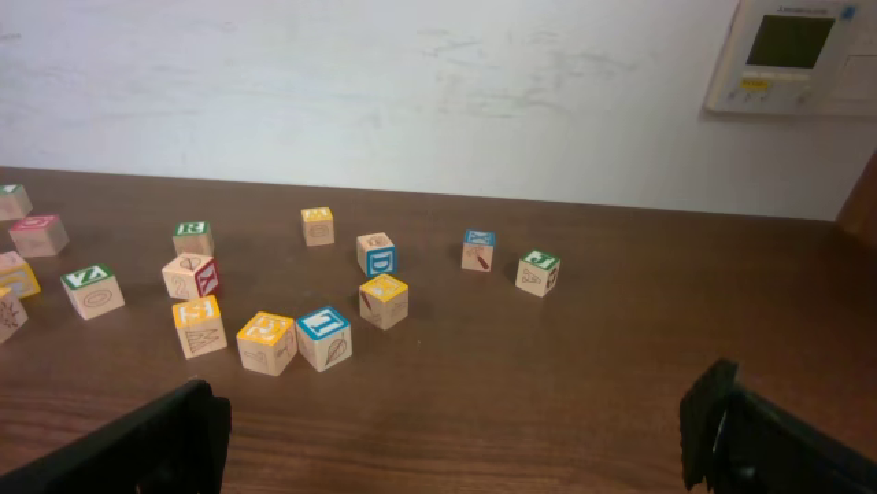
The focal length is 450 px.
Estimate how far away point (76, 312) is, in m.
0.375
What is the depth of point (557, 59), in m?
0.556
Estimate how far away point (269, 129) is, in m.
0.606
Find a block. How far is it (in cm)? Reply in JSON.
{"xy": [266, 336], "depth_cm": 31.8}
